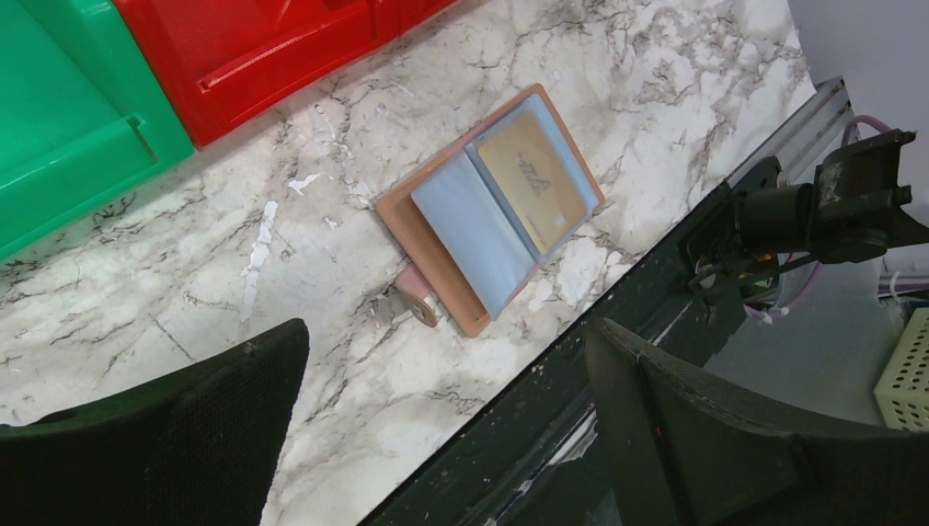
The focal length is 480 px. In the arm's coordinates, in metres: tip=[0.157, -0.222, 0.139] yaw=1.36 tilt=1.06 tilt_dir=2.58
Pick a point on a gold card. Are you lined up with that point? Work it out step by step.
Gold card: at (517, 153)
Spot straight below the gripper: (329, 319)
Offset right in the image ≈ 0.119 m
Offset up in the image ≈ 0.109 m
Image right, in the arm's axes = (cos(yaw), sin(yaw)) = (cos(1.36), sin(1.36)) = (0.209, 0.978)
Image up, in the arm's axes = (-sin(yaw), cos(yaw)) = (-0.978, 0.209)
Move = offset right * image right + offset up * image up = 0.119 * (0.209, 0.978) + 0.109 * (-0.978, 0.209) = (-0.082, 0.139) m
Goal = tip + move = (0.157, -0.222) + (-0.082, 0.139) = (0.075, -0.083) m
Length of the move = sqrt((-0.082)^2 + 0.139^2) = 0.161 m
Lined up (within 0.02 m)? 0.161 >= 0.02, so no
